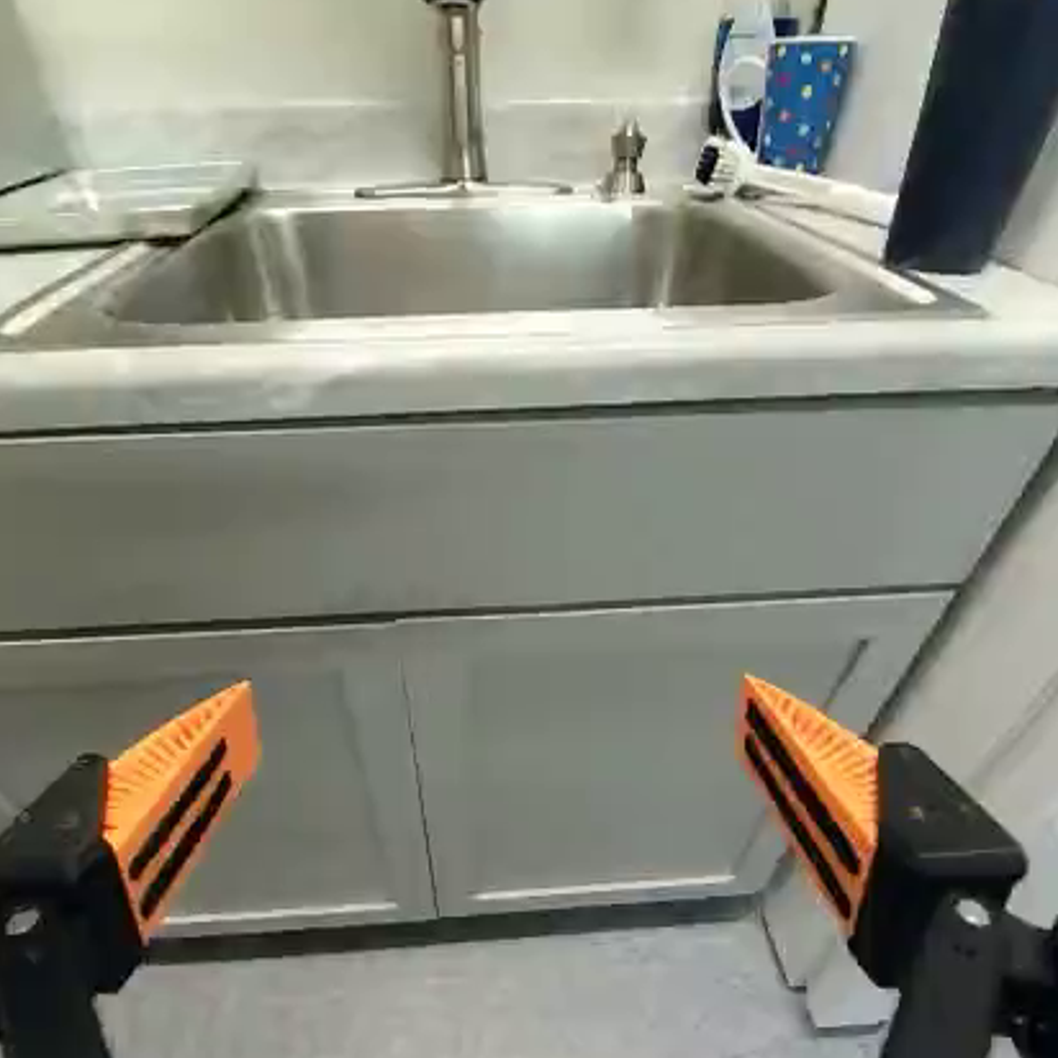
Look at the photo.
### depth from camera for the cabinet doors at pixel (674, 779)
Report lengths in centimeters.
The depth is 67.3 centimeters.

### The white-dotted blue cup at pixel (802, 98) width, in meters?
Around 0.079 meters across.

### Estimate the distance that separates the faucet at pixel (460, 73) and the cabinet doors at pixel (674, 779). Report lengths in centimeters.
78.9 centimeters

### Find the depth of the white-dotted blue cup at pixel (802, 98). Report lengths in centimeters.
Somewhere near 63.7 centimeters.

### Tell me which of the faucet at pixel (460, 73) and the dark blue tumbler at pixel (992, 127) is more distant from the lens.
The faucet.

